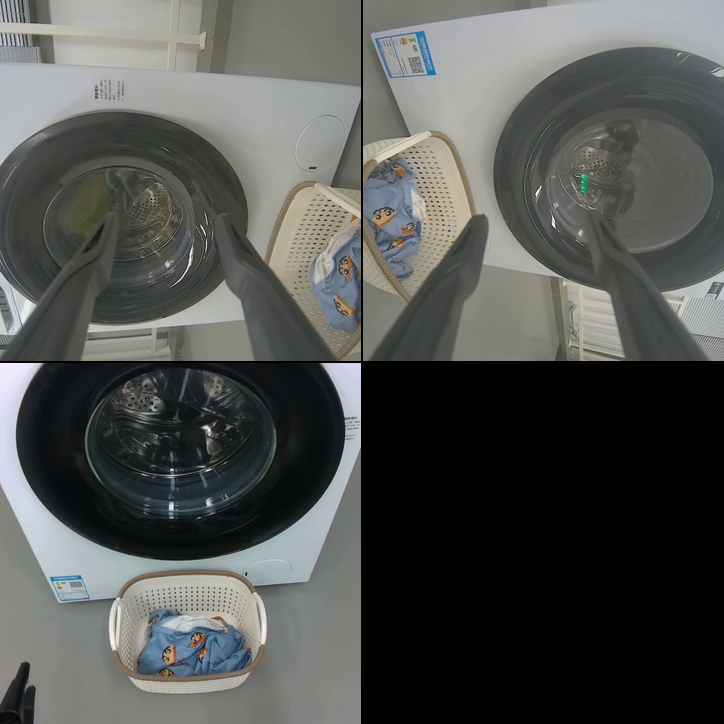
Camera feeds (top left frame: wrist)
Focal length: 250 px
The range from the camera to the point at (24, 269) is 17in.
The point at (189, 190) sits 17in from the camera.
Taking depth into account, the point at (157, 22) and the point at (28, 187) are 38in apart.
The vector from the point at (189, 190) to the point at (310, 266) has a length of 13in.
From the lens, the point at (4, 158) is about 14in away.
